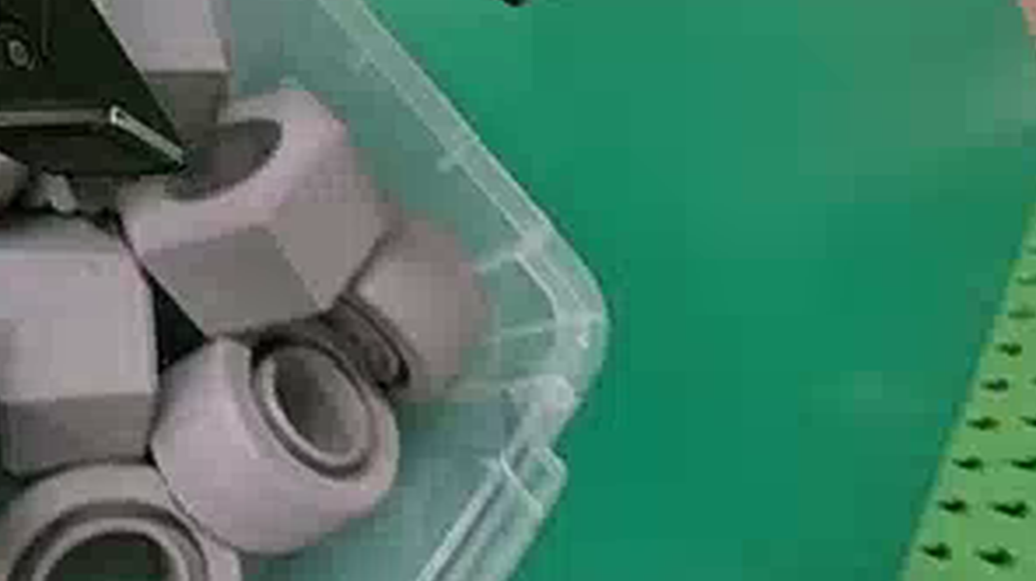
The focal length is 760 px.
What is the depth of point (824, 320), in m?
0.647
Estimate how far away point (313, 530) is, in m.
0.313
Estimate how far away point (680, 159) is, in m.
0.568
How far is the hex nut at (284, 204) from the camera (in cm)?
27.6
